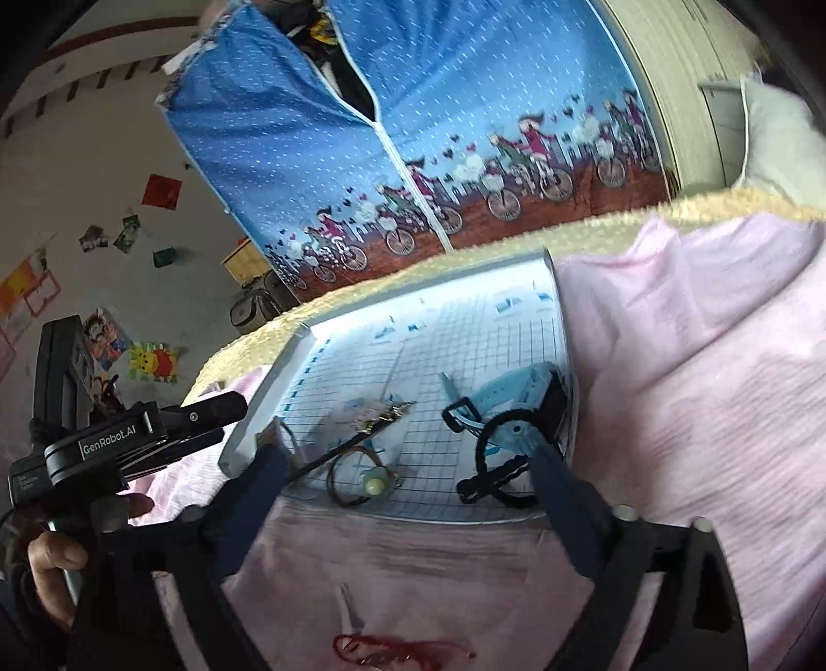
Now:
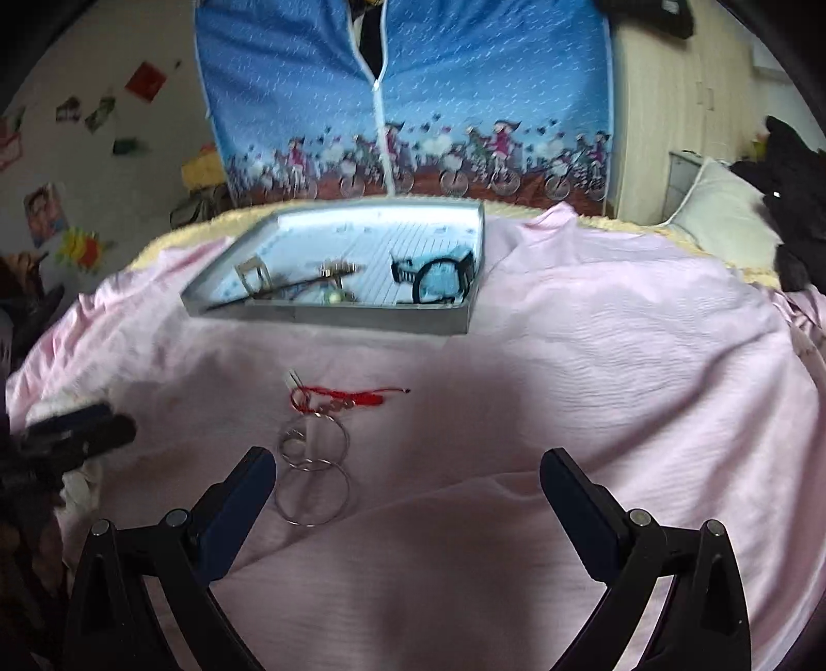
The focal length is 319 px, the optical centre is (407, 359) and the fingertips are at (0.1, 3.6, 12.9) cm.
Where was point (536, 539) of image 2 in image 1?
out of view
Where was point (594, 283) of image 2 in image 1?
[738, 365]
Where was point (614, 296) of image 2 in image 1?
[769, 382]
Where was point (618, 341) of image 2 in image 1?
[777, 478]
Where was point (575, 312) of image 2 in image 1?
[721, 434]
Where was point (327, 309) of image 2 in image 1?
[366, 514]
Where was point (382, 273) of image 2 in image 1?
[438, 410]
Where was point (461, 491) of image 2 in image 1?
out of view
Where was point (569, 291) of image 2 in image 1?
[710, 394]
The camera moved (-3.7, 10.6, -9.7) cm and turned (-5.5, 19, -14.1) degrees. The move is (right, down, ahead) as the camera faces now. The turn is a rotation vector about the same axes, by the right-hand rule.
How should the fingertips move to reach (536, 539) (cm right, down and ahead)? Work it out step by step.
Same point in image 1: out of view, so can't triangulate
Estimated depth ≈ 12.6 cm
Right of the camera ≈ 6.2 cm
Down from the camera ≈ 8.6 cm
Offset = (right, down, depth) - fingertips = (6.2, 8.6, 12.6) - (0.1, 3.6, 12.9) = (6.1, 5.0, -0.3) cm
Between the fingers? no
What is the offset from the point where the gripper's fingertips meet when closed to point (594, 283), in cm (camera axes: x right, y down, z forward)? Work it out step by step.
Same point in image 1: (738, 365)
Lens distortion: too large to triangulate
Estimated depth ≈ 26.3 cm
Right of the camera ≈ 18.1 cm
Down from the camera ≈ -7.4 cm
Offset = (right, down, depth) - fingertips = (18.1, -7.4, 26.3) - (0.1, 3.6, 12.9) = (18.0, -11.0, 13.4) cm
Between the fingers? no
